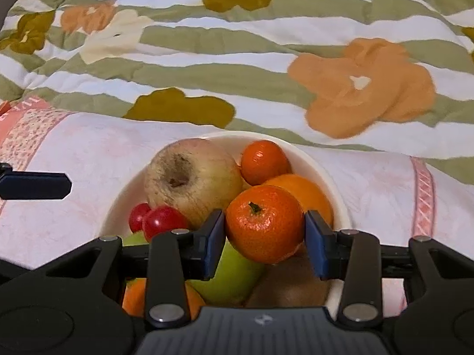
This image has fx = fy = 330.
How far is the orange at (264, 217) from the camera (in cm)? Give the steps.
True size ~ 3.4 cm
Endpoints: (264, 185), (264, 263)
Size in pixels = 263 - 185 = 78 px
Distance = focal length * true size / size in pixels = 330 * 3.4 / 78 = 14.4 cm
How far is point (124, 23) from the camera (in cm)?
90.2
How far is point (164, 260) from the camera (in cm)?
8.0
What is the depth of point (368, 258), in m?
0.081
